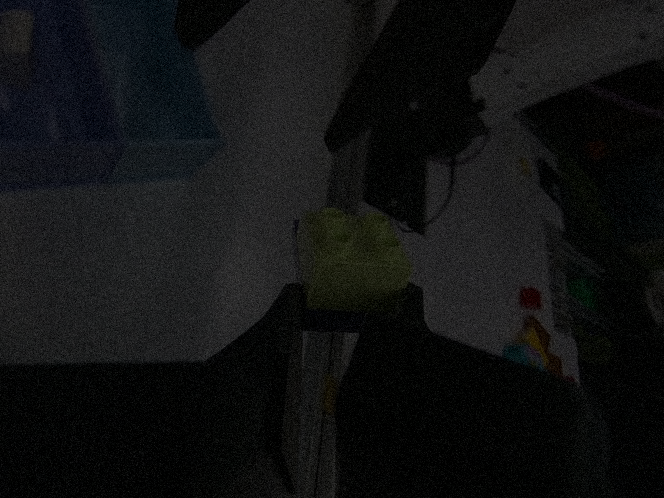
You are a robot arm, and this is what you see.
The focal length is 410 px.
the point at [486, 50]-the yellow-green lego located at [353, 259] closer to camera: yellow-green lego located at [353, 259]
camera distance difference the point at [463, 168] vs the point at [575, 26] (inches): 12
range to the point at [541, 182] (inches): 35
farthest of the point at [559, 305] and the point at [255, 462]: point at [559, 305]
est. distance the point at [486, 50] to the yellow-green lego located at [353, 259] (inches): 4
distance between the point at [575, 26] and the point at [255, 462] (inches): 19
